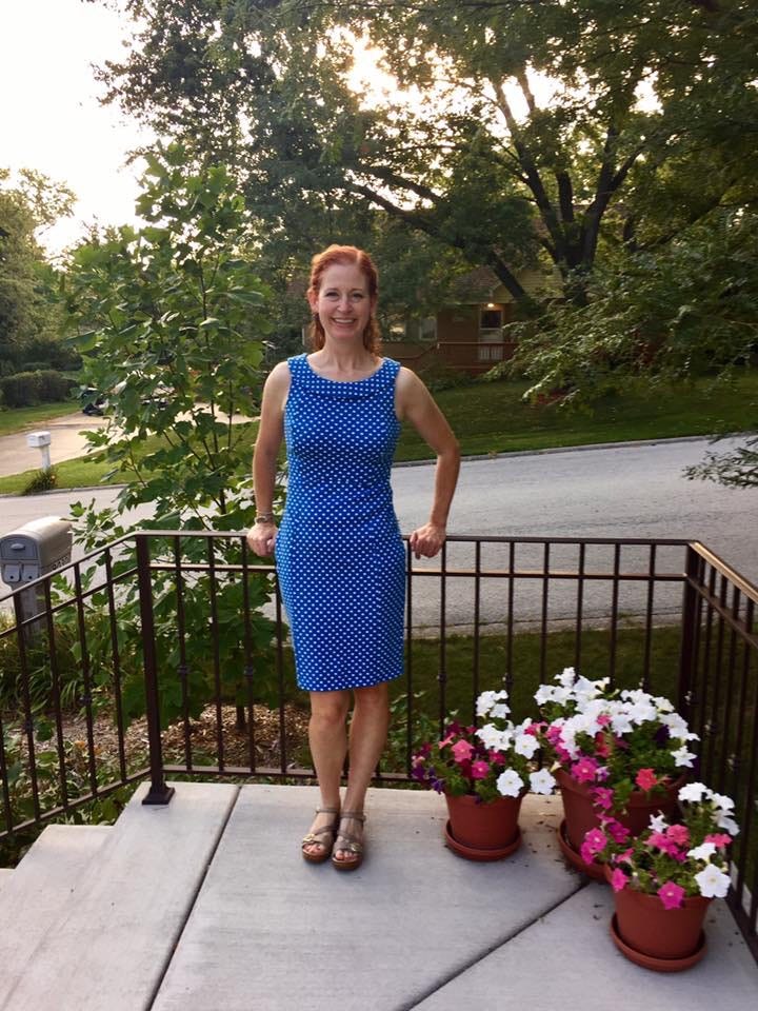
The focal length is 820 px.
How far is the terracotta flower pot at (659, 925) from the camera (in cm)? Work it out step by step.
Edges: (610, 929), (704, 929)
Real size: about 23.0 cm
Apparent size = 704 - 610 = 94 px
Depth = focal length * real size / apparent size = 820 * 23.0 / 94 = 200.6 cm
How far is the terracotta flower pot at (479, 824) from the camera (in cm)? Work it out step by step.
Edges: (445, 830), (521, 830)
Real size: about 22.7 cm
Apparent size = 521 - 445 = 76 px
Depth = focal length * real size / apparent size = 820 * 22.7 / 76 = 244.9 cm
